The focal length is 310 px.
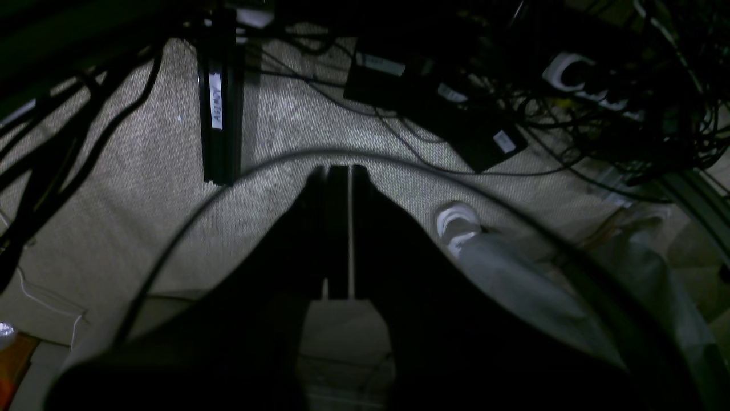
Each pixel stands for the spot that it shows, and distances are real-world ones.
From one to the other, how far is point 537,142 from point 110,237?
3.479 ft

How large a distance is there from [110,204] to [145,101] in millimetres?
323

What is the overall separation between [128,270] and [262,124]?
2.209ft

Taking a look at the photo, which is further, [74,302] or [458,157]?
[74,302]

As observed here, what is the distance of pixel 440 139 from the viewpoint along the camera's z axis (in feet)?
2.086

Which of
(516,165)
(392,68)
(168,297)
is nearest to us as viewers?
(392,68)

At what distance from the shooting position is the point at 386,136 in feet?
2.068

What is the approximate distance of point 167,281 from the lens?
3.113 ft

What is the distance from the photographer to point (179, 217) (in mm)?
776

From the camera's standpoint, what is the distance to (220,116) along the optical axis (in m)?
0.554

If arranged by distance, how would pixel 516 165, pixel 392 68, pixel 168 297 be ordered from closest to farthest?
pixel 392 68 < pixel 516 165 < pixel 168 297

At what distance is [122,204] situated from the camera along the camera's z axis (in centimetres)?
74.5

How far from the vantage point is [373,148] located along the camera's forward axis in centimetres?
64.8

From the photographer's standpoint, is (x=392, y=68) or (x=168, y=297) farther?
(x=168, y=297)

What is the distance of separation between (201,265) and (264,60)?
0.633 m

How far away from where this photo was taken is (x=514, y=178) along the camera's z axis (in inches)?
27.47

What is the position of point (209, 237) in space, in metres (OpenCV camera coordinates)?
(-0.414, 0.084, 0.824)

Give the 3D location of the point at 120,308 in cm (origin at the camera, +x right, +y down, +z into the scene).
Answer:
(-81.8, 34.2, 103.4)

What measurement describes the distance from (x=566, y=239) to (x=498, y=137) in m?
0.436

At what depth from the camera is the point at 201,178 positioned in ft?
2.296

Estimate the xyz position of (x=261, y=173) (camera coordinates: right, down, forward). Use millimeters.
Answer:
(-230, -72, 690)

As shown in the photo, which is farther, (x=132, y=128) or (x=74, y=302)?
(x=74, y=302)

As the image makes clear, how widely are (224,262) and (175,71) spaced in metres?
0.531
